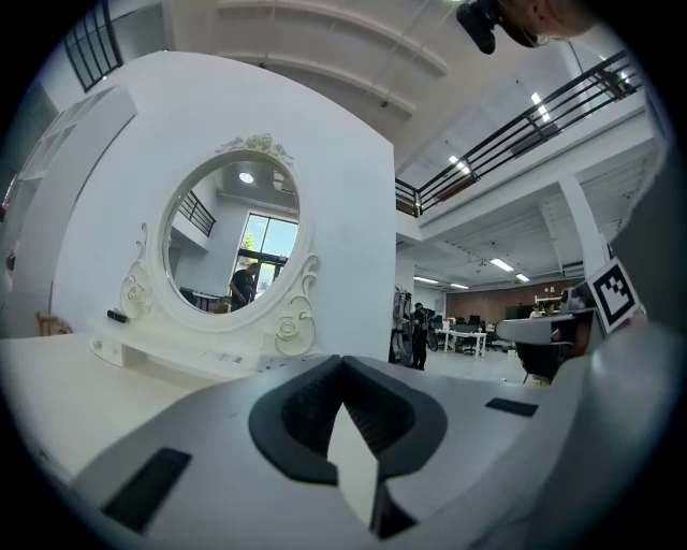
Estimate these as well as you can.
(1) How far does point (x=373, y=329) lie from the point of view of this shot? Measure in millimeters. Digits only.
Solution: 581
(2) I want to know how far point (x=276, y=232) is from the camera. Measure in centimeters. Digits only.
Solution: 51.4
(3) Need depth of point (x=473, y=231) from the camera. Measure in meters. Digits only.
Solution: 2.387
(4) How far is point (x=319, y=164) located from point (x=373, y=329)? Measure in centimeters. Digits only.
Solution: 71.1
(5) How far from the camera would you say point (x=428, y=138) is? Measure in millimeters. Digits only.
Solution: 3057
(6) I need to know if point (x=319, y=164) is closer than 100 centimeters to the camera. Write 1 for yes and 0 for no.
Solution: 1
